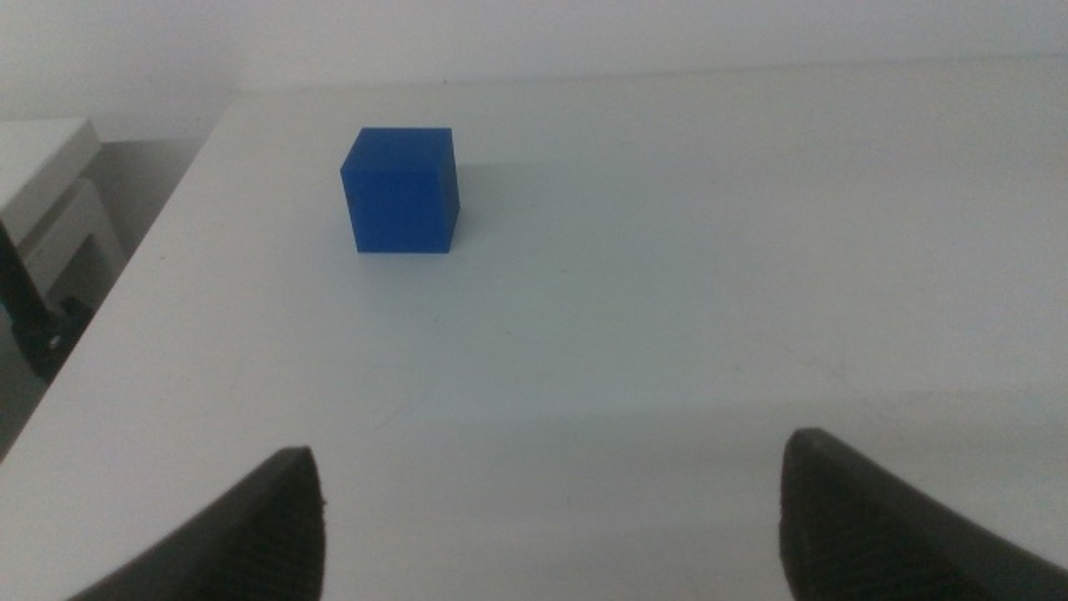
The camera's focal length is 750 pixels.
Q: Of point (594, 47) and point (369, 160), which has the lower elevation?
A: point (594, 47)
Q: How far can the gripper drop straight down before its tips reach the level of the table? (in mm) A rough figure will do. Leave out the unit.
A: 121
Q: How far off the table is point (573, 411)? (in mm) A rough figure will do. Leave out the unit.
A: 0
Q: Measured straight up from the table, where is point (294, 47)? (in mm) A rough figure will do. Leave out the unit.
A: 34
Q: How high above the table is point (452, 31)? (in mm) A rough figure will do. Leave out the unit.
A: 41
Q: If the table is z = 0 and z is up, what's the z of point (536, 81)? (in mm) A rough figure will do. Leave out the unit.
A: 0
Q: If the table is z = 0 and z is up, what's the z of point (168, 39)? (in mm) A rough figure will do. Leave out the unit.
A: 44
